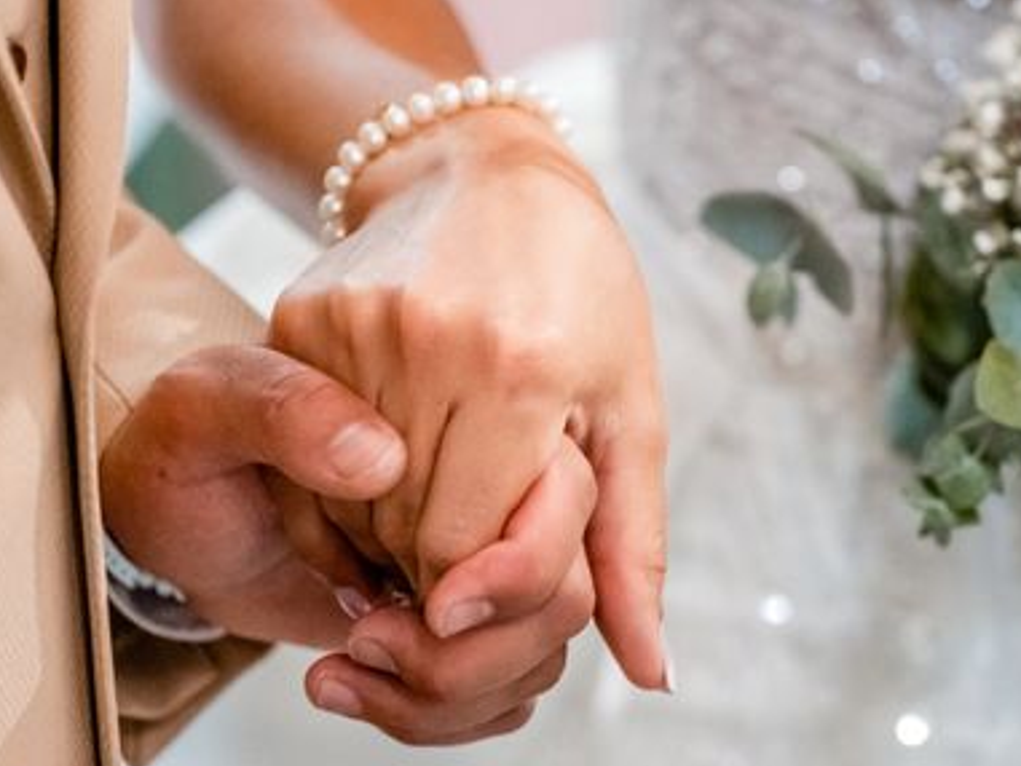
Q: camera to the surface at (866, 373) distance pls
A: 47.8 in.
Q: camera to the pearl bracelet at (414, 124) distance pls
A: 38.7 in.
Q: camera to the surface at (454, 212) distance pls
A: 36.1 in.
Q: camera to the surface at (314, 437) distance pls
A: 34.4 in.
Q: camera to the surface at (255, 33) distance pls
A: 41.5 in.
